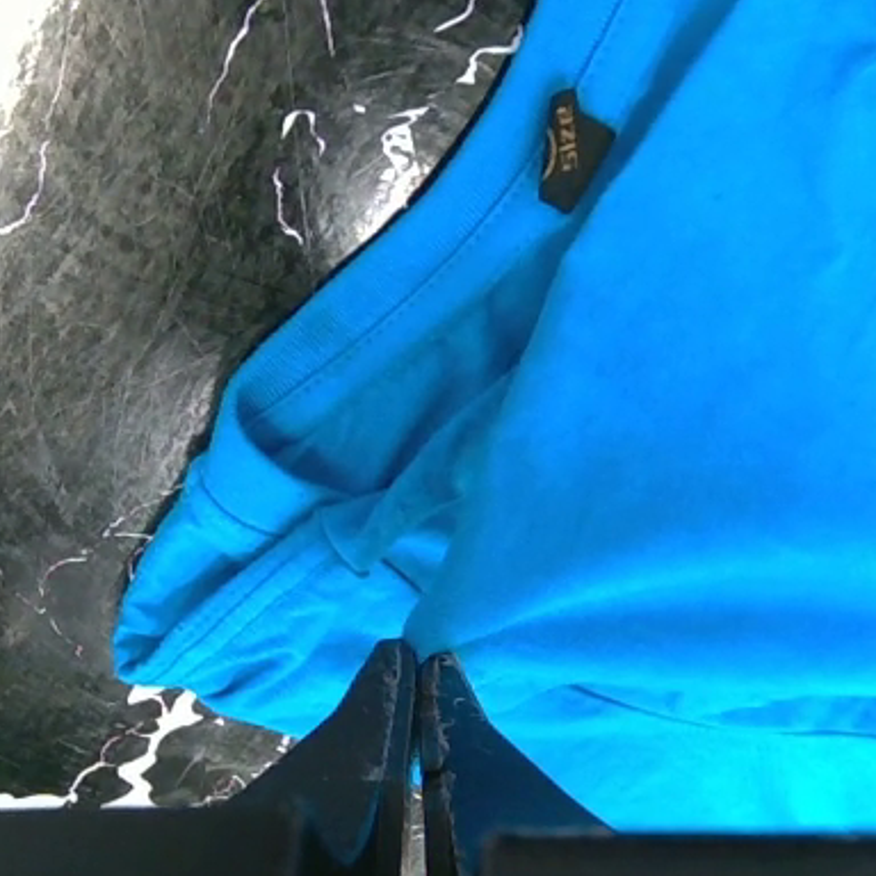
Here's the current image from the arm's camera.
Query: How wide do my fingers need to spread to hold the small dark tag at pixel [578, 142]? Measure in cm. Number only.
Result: 1.1
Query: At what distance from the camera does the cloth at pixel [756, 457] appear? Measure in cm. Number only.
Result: 19.0
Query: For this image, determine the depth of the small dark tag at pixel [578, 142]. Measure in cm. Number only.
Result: 16.0
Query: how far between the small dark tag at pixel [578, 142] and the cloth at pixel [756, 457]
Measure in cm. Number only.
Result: 7.5
